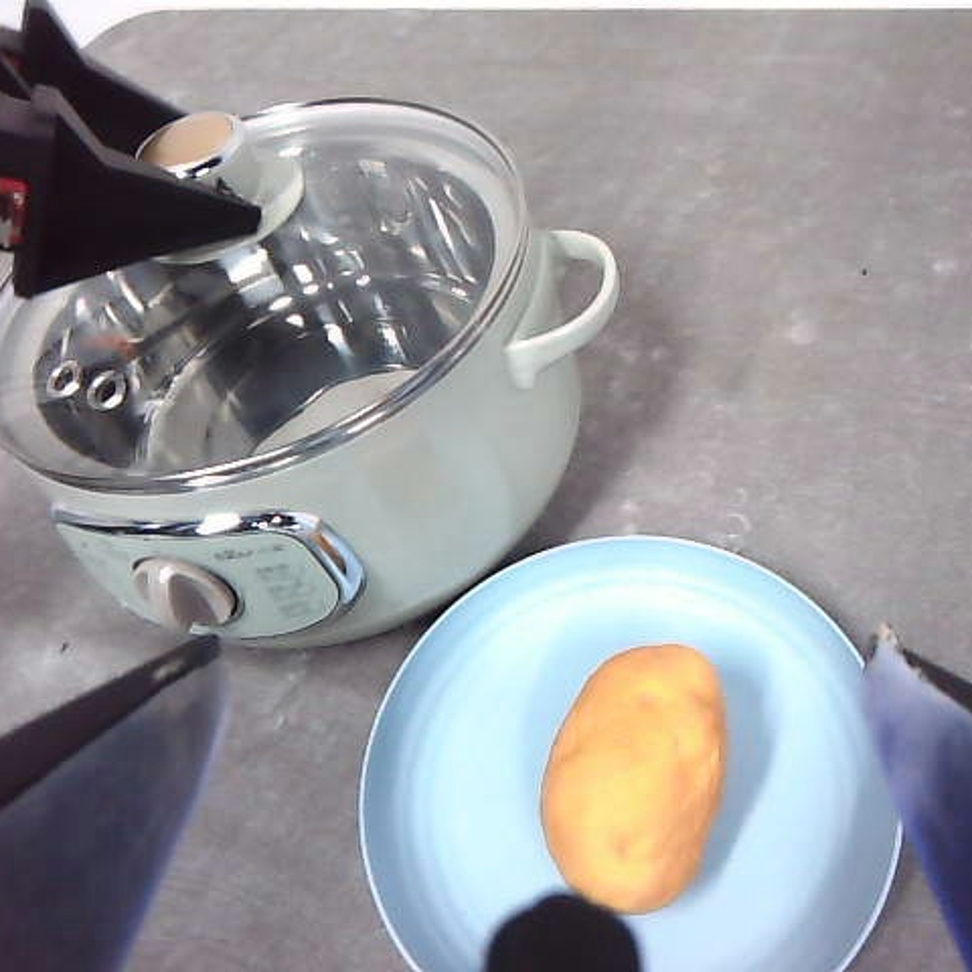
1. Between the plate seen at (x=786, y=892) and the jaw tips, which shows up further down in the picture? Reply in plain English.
The plate seen at (x=786, y=892) is further down in the picture.
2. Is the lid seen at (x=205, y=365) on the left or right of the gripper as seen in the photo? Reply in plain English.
Pretty sure it's left.
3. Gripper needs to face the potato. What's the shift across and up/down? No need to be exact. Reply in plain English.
3 cm to the right and 13 cm down to line up with the potato.
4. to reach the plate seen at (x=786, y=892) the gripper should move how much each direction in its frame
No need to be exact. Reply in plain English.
Head 8 cm to the right, 18 cm down and 14 cm forward.
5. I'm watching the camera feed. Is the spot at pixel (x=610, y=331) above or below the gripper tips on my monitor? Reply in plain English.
In the image, the spot at pixel (x=610, y=331) is above the gripper tips.
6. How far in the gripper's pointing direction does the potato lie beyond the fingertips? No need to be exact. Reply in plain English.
The potato: 13 cm.
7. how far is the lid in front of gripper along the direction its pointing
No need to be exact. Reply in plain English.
35 cm in the pointing direction.
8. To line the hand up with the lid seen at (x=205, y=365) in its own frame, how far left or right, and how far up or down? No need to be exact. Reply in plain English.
In the gripper's own frame, pointing the fingers straight at the lid seen at (x=205, y=365) calls for a shift of 18 cm to the left and 4 cm down.
